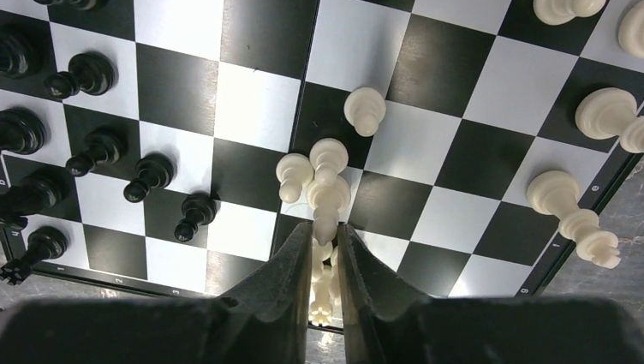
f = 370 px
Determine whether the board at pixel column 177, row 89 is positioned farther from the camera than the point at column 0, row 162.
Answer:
No
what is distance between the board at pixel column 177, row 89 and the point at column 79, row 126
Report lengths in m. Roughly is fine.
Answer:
Roughly 0.05 meters.
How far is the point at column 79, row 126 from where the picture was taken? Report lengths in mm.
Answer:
Somewhere near 158 millimeters.
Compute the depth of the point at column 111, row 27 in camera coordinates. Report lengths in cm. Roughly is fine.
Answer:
Close to 14 centimeters.
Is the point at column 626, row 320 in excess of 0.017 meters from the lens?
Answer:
Yes
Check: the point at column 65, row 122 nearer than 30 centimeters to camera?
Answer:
Yes
